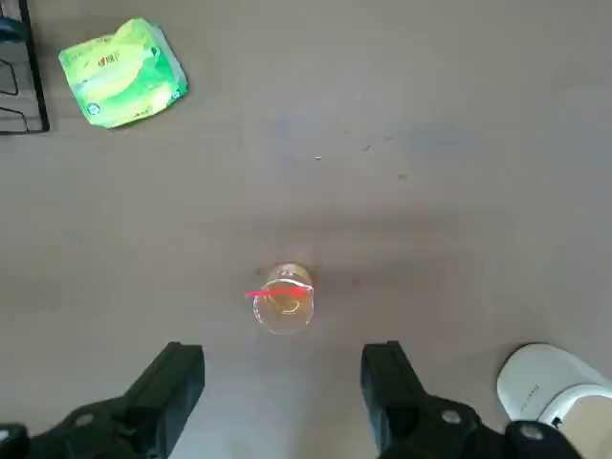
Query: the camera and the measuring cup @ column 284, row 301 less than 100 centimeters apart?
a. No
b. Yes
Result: b.
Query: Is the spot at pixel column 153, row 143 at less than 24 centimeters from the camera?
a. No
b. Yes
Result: a.
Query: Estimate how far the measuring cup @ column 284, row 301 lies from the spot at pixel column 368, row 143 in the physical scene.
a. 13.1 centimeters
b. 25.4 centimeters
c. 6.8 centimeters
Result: b.
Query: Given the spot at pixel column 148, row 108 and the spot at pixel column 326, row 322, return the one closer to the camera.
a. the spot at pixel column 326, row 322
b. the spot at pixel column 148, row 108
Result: b.
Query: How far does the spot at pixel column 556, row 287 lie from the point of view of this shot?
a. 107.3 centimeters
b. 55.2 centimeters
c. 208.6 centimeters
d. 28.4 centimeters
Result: b.
